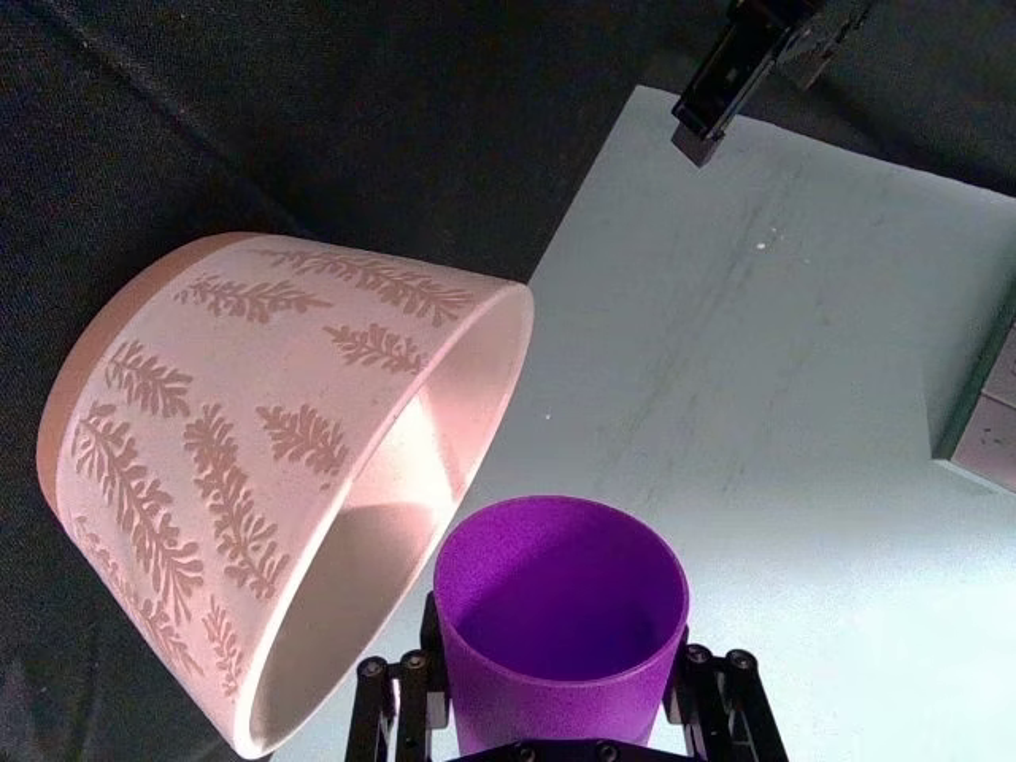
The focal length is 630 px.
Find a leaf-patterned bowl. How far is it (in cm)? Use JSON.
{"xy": [237, 413], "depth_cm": 11.7}
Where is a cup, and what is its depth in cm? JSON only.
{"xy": [558, 591], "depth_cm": 16.1}
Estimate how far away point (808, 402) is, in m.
0.760
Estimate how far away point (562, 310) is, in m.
0.804
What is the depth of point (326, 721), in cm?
78.3
